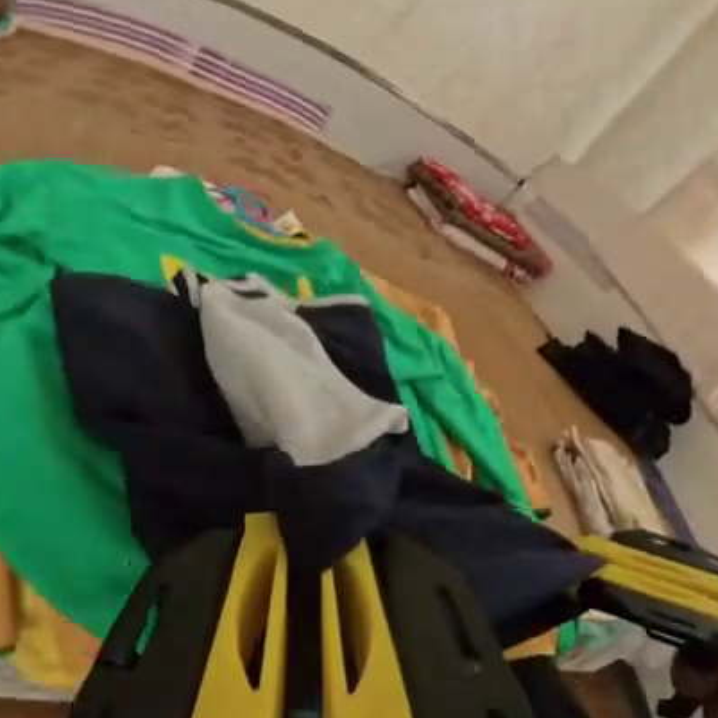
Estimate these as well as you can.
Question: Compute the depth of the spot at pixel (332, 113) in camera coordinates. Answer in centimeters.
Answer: Maybe 202.2 centimeters.

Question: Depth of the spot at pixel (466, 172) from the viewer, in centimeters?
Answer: It's 231.6 centimeters away.

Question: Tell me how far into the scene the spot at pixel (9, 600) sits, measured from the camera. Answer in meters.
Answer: It's 0.202 meters away.

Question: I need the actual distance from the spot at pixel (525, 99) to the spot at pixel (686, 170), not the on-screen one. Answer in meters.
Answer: I'd say 0.758 meters.

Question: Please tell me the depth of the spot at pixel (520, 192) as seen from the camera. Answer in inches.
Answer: Roughly 95.2 inches from the viewpoint.

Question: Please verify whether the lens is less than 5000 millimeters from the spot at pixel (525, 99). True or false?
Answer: True

